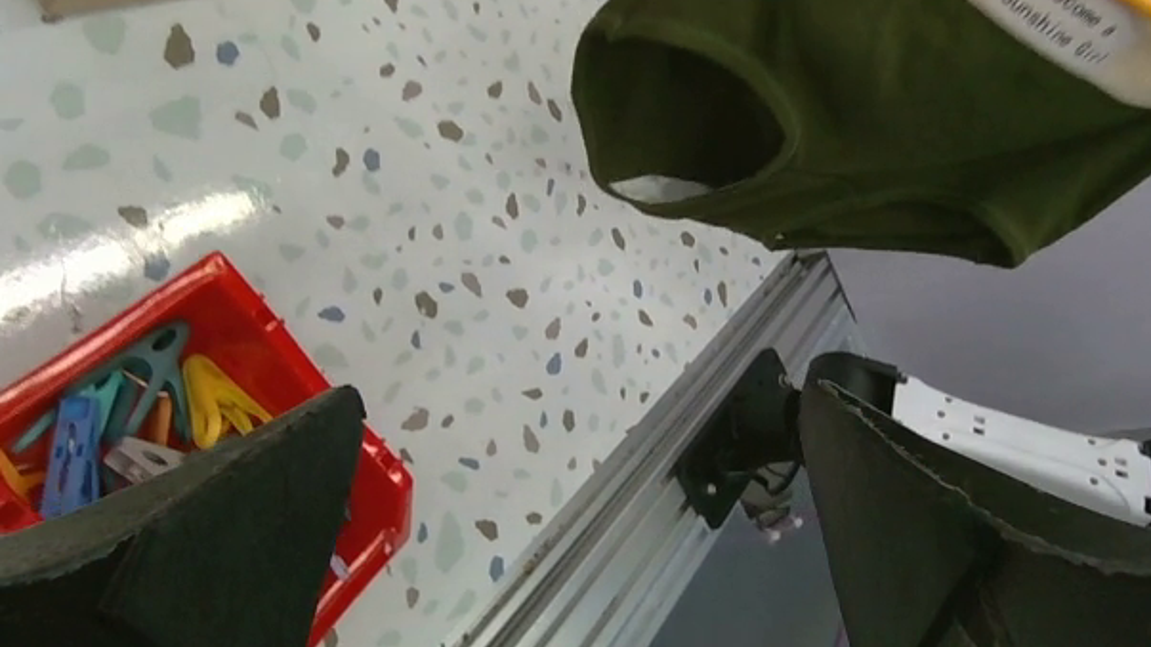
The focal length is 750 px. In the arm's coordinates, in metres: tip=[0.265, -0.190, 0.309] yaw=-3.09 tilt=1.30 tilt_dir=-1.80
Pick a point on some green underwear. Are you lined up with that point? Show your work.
Green underwear: pixel (859, 111)
Going straight down, the gripper lands at: (146, 471)
Error right in the image ~ 0.189 m
Error up in the image ~ 0.155 m
Image right, in the arm's axes = (cos(yaw), sin(yaw)) = (cos(-3.09), sin(-3.09)) = (-0.999, -0.052)
Image up, in the arm's axes = (-sin(yaw), cos(yaw)) = (0.052, -0.999)
Move = error right * image right + error up * image up = 0.189 * (-0.999, -0.052) + 0.155 * (0.052, -0.999) = (-0.181, -0.165) m
New position = tip + move = (0.265, -0.190) + (-0.181, -0.165) = (0.084, -0.355) m
Distance to move = sqrt((-0.181)**2 + (-0.165)**2) = 0.245 m
Lined up (within 0.02 m)? 0.245 >= 0.02, so no
